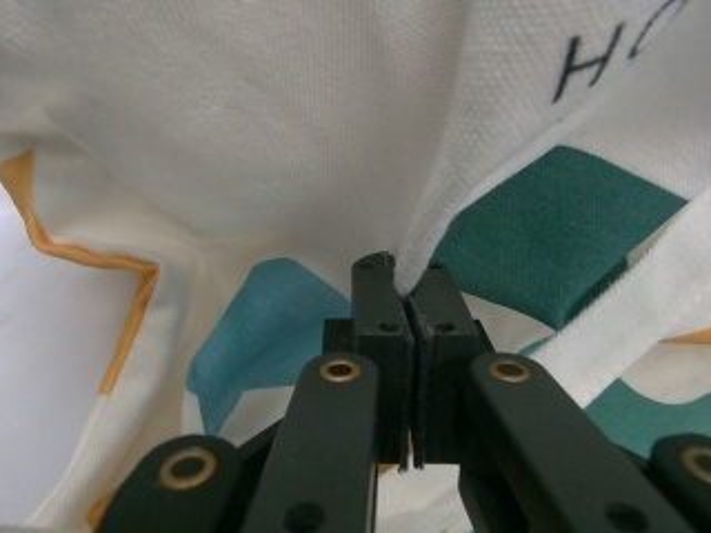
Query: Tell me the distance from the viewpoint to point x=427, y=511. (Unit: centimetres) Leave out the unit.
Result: 16.1
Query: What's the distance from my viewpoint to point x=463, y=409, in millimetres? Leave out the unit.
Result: 79
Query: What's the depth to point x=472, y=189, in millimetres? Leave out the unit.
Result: 85
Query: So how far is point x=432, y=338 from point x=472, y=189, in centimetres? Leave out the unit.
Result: 2.7
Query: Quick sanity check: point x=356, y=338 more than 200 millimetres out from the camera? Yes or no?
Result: no
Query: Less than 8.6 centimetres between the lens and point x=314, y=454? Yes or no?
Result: yes
